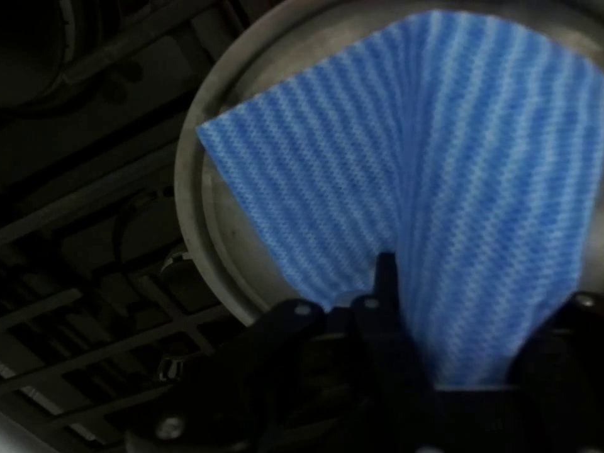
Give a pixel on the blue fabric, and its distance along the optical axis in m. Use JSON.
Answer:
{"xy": [497, 169], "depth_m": 0.117}

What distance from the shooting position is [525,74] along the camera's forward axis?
0.12 m

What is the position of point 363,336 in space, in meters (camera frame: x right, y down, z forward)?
(0.014, 0.025, 0.104)

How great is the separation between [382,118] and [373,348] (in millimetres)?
79

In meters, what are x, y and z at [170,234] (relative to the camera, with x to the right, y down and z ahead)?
(-0.079, 0.005, 0.279)

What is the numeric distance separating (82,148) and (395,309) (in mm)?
206

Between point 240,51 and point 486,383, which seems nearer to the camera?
point 486,383

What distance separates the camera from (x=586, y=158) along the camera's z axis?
116 millimetres

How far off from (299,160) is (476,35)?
0.215 feet

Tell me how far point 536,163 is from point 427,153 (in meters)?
0.03

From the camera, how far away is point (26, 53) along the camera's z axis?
22.6 cm

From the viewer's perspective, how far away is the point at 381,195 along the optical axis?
0.517 feet

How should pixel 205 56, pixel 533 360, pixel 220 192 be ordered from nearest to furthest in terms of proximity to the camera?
pixel 533 360 < pixel 220 192 < pixel 205 56

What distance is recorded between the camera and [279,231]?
0.17 m

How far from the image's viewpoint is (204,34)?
20.3cm

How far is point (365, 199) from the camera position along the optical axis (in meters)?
0.16

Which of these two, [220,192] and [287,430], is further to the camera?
[220,192]

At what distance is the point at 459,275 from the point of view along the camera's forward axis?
118 millimetres
